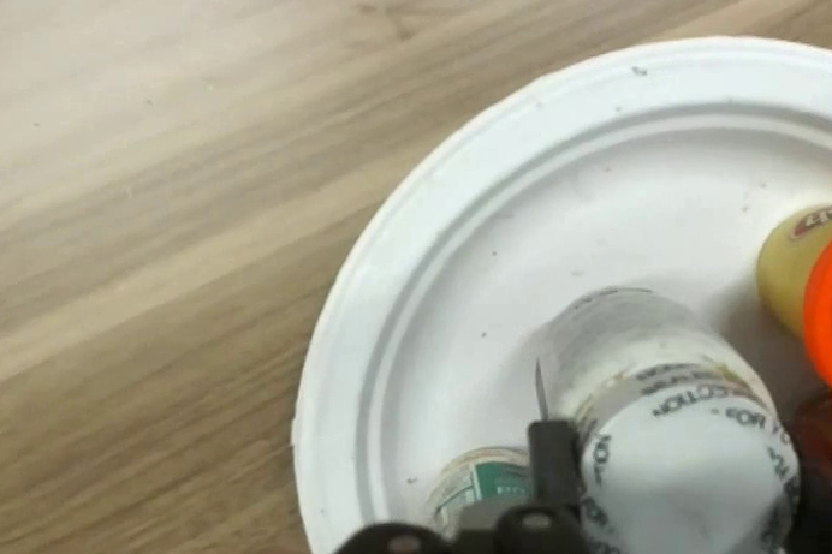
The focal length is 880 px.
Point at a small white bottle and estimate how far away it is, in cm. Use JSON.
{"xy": [690, 470], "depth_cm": 15.1}
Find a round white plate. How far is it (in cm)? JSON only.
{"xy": [622, 179], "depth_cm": 23.8}
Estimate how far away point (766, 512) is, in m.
0.153
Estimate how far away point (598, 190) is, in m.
0.238
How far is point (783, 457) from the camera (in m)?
0.152
